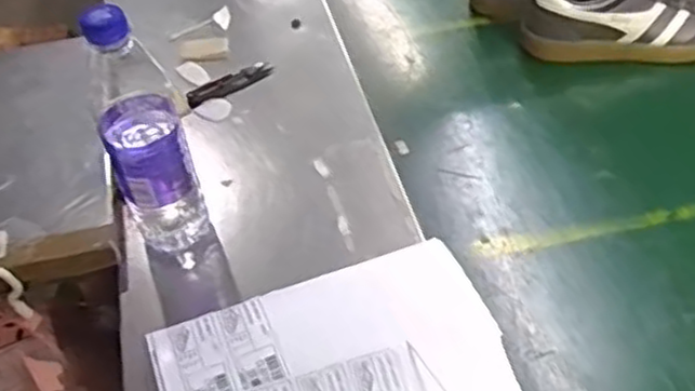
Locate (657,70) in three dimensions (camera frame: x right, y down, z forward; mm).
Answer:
(359, -145, 897)

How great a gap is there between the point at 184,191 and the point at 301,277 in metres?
0.122

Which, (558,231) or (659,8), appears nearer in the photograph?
(558,231)

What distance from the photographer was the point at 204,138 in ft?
2.584

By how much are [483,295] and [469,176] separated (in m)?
0.142

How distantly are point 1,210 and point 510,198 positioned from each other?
0.473m

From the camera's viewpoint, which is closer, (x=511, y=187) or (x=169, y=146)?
(x=169, y=146)

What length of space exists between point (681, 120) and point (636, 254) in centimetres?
21.5

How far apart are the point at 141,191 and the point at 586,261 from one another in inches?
15.40

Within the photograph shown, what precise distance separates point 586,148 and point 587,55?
15.6cm

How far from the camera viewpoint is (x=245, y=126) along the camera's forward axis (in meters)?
0.809

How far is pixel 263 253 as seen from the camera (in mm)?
689

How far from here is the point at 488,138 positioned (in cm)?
80.2

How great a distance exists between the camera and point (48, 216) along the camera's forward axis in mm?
693

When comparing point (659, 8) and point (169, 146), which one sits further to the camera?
point (659, 8)

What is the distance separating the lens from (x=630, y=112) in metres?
0.848

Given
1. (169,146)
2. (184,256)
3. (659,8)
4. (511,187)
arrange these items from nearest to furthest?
(169,146) < (184,256) < (511,187) < (659,8)

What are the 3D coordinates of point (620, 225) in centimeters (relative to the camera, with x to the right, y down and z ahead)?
(25.5, 2.8, 72.4)

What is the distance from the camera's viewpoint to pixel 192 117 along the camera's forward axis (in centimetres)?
81.5

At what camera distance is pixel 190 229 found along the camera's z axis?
27.24 inches

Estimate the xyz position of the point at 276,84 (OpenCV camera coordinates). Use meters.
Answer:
(-0.078, -0.121, 0.853)

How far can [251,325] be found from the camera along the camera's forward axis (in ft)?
2.018

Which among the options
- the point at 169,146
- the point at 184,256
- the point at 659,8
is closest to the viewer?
the point at 169,146
